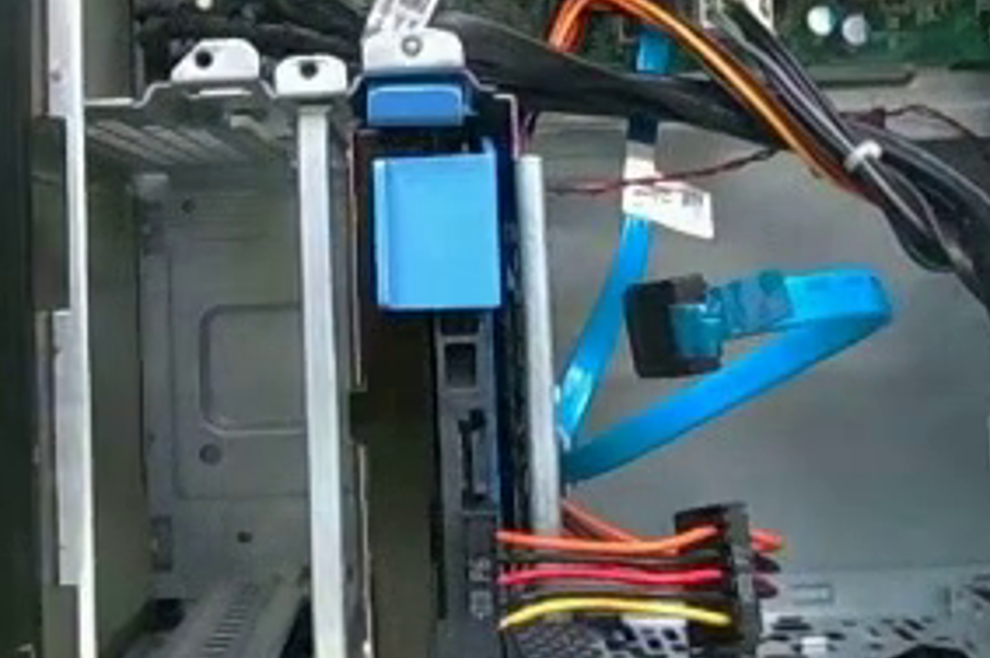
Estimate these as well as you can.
| the blue block at pixel 435,204 span across | 2.1 cm. |
